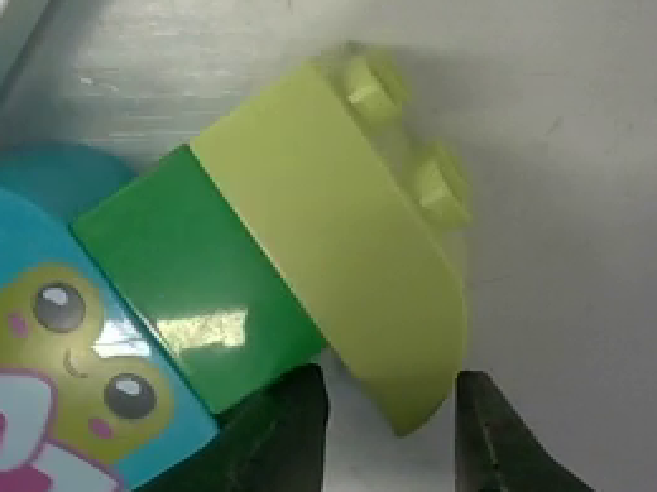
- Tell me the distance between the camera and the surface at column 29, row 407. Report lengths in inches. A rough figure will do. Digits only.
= 5
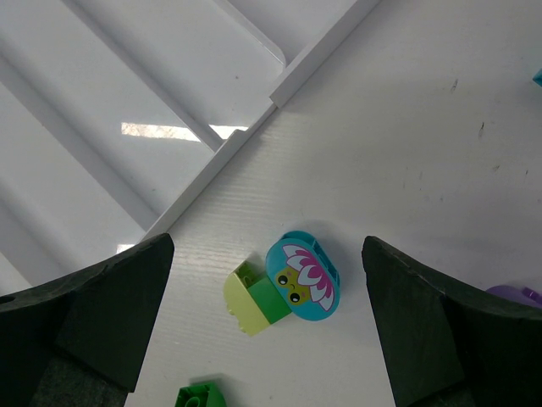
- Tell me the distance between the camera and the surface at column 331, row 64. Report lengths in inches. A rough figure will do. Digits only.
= 10
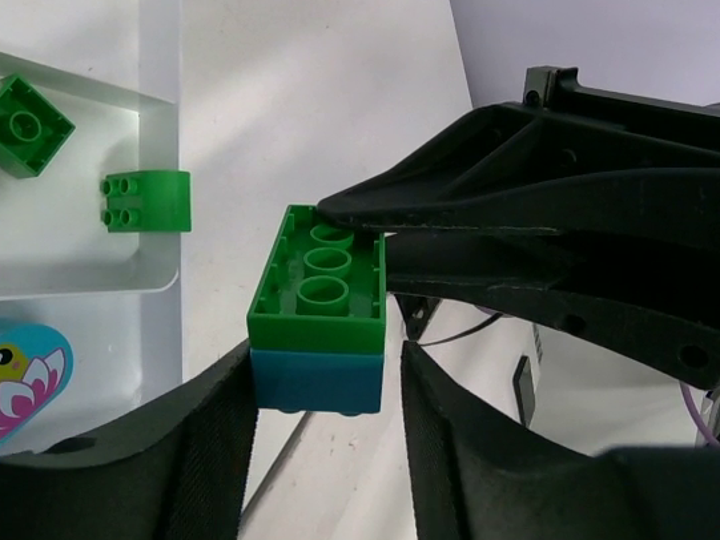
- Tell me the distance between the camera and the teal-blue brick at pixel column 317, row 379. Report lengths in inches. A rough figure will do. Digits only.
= 5
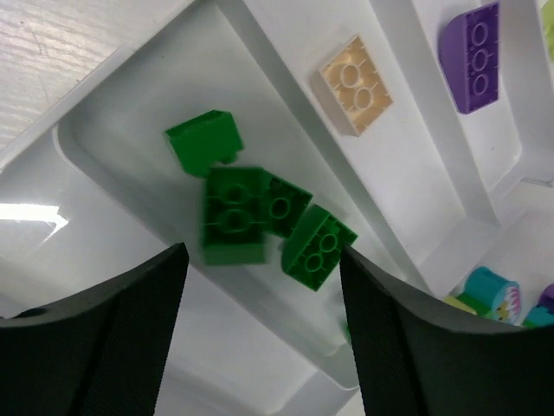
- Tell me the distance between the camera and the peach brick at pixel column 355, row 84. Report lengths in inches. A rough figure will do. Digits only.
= 8
